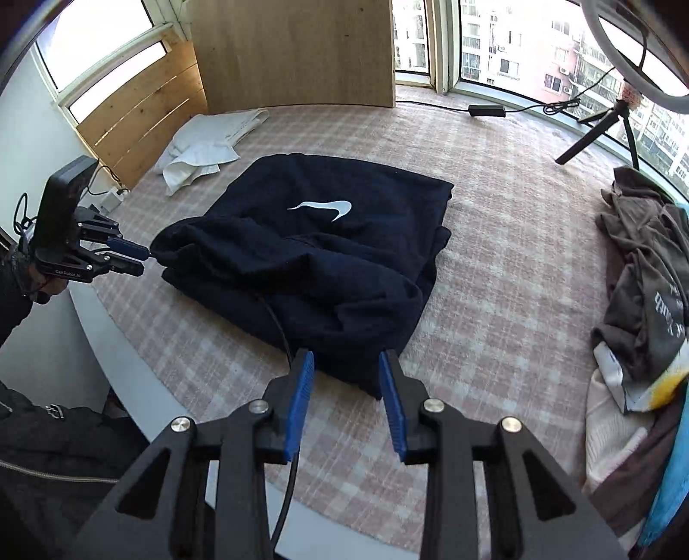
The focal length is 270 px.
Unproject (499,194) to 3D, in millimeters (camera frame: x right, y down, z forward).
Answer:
(188, -115, 271)

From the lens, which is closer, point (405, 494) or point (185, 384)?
point (405, 494)

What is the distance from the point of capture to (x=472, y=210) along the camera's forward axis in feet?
0.87

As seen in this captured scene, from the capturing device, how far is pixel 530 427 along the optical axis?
0.16 m

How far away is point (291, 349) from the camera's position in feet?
0.68

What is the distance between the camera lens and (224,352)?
0.793 ft

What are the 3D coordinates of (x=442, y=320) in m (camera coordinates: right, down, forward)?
(0.084, 0.028, 0.219)

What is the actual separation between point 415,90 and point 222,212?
18.01 inches

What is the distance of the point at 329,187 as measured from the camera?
26.5 centimetres

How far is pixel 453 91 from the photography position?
405mm

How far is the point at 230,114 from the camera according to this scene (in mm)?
471

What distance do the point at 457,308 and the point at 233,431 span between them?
207 millimetres

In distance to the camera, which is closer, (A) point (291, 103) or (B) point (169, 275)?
(B) point (169, 275)

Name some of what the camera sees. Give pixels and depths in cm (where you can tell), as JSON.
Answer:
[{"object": "wooden board", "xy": [293, 52]}, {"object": "tripod", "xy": [600, 129]}, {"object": "hoodie", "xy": [327, 241], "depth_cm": 22.8}]

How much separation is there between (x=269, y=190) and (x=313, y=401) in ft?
0.77

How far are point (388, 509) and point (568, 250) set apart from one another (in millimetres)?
317

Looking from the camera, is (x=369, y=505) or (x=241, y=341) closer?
(x=369, y=505)

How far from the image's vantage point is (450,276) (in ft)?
0.77
